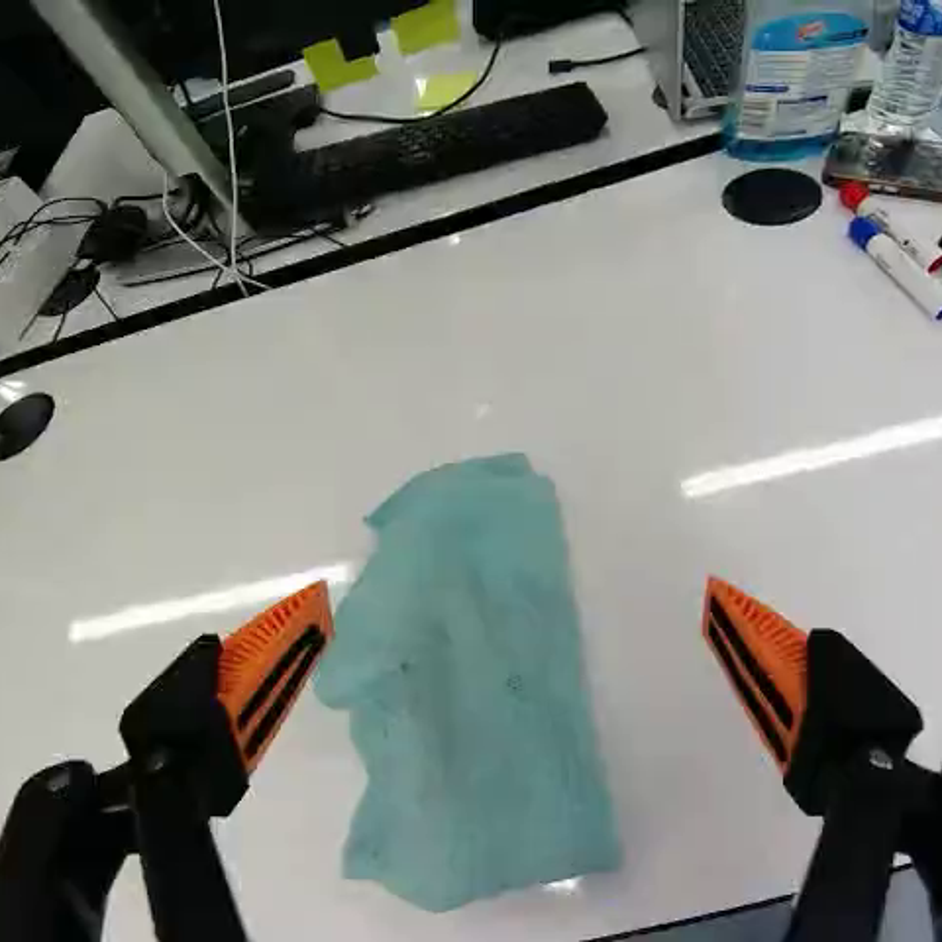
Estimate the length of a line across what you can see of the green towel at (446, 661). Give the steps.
Actual size ≈ 24.9 cm
Edges: (414, 478), (488, 896)
Size in the image = √((488 − 414)² + (896 − 478)²) = 424 px
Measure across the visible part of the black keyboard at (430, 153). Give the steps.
Actual size ≈ 43.3 cm
Edges: (251, 195), (605, 114)
Size in the image = √((605 − 251)² + (195 − 114)²) = 363 px
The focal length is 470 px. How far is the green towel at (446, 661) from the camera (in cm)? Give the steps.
Distance = focal length × actual size / size in the image = 470 × 24.9 / 424 = 27.6 cm
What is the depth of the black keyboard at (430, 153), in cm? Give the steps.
Distance = focal length × actual size / size in the image = 470 × 43.3 / 363 = 56.1 cm
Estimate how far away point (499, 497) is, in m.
0.331
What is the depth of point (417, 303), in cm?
48.1
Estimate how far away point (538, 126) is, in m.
0.534
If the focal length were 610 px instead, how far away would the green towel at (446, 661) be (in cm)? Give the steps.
Distance = focal length × actual size / size in the image = 610 × 24.9 / 424 = 35.8 cm
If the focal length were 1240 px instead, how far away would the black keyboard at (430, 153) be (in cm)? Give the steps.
Distance = focal length × actual size / size in the image = 1240 × 43.3 / 363 = 147.9 cm
